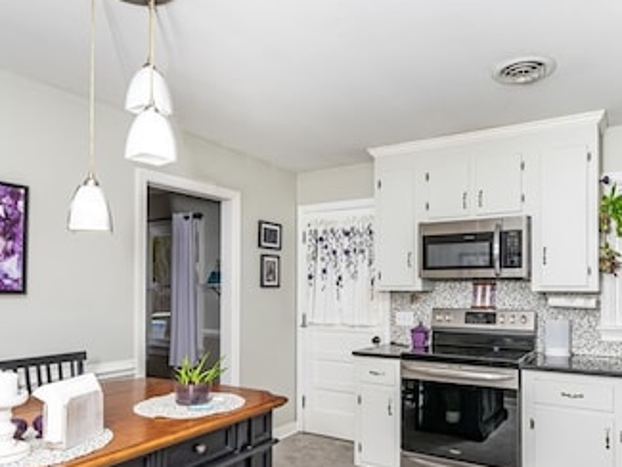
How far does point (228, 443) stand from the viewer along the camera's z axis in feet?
5.79

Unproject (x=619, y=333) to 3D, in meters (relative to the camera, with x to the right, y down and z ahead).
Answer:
(2.14, 0.70, 3.16)

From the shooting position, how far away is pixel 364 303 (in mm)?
4361

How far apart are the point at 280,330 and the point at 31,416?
284 cm

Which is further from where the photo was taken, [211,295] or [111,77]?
[211,295]

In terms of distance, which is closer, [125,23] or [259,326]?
[125,23]

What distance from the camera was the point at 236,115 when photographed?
135 inches

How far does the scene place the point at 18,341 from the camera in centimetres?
276

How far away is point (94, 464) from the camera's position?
1.28m

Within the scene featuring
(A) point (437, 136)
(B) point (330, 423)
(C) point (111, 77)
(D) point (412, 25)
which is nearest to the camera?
(D) point (412, 25)

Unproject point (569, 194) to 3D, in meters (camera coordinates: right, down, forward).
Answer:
(1.73, -0.25, 3.18)

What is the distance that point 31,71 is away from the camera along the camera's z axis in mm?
2873

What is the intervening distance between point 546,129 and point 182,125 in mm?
2531

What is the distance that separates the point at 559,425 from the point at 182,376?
2.29 metres

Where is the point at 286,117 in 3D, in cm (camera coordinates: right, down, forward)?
(-14, -75, 343)

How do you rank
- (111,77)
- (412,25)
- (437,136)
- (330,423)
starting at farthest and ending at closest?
(330,423)
(437,136)
(111,77)
(412,25)

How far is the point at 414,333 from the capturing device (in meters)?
3.69

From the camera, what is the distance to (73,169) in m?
3.11

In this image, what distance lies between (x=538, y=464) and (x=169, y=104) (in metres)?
2.85

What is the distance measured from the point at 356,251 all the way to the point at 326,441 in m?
1.76

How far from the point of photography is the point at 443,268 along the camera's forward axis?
361 cm

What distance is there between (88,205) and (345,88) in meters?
1.64

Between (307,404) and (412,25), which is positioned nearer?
(412,25)
